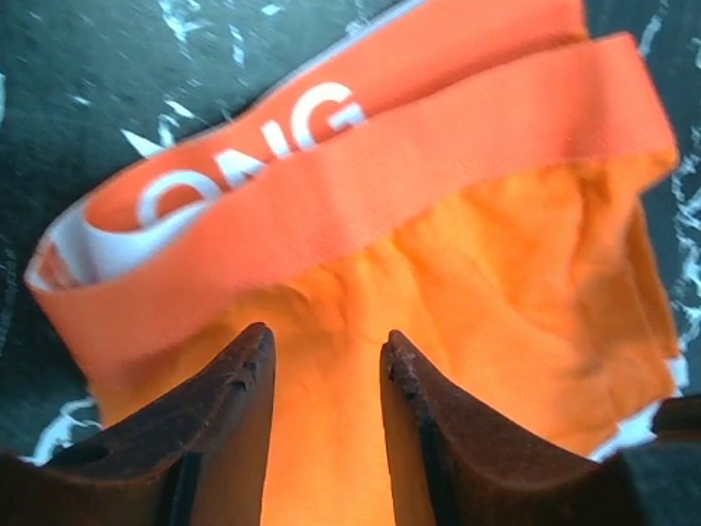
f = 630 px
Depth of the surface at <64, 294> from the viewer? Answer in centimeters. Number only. 13.8
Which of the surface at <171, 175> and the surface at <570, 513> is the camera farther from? surface at <171, 175>
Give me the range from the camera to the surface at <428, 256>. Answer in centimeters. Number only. 17.8
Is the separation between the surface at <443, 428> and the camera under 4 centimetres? no
